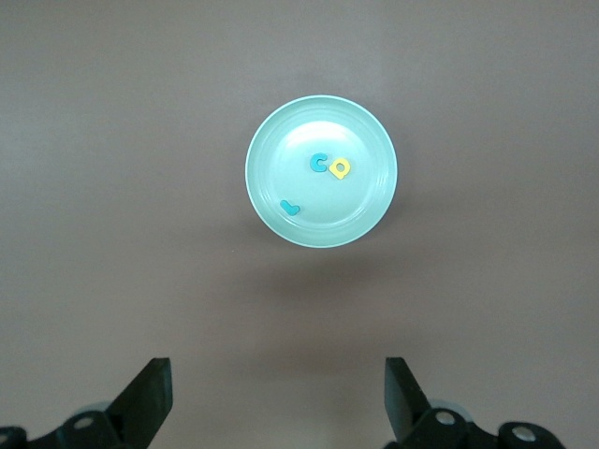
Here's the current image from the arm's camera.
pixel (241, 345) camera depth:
22 inches
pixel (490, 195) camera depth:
19 inches
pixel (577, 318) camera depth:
21 inches
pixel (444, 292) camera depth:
21 inches
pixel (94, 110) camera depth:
19 inches
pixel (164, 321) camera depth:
22 inches
